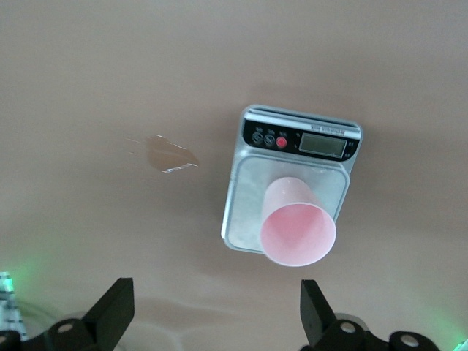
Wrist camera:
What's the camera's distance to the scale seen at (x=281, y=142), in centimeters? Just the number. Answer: 34
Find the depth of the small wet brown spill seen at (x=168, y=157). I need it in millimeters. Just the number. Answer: 380
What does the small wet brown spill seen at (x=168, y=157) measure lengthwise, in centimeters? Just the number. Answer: 6
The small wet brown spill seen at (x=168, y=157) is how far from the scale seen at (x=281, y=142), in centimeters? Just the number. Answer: 15
